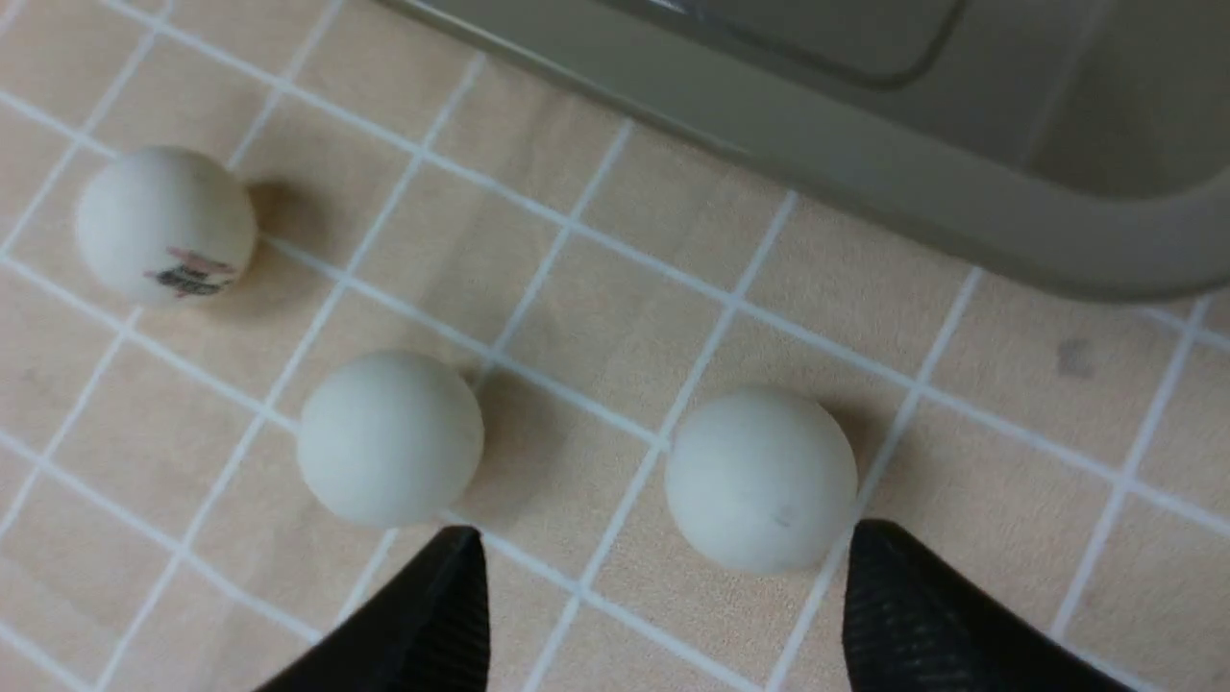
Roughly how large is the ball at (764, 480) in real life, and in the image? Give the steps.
Physical size: about 3.8 cm
Edges: (667, 459), (853, 500)
Size in pixels = sqrt((853 - 667)^2 + (500 - 459)^2) = 190 px
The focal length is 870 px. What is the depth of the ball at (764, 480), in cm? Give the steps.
Depth = focal length * physical size / size in pixels = 870 * 3.8 / 190 = 17.4 cm
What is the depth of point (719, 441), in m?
0.174
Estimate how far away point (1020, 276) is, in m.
0.125
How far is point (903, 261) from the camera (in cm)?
21.4
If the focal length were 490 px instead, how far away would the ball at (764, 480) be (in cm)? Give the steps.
Depth = focal length * physical size / size in pixels = 490 * 3.8 / 190 = 9.8 cm
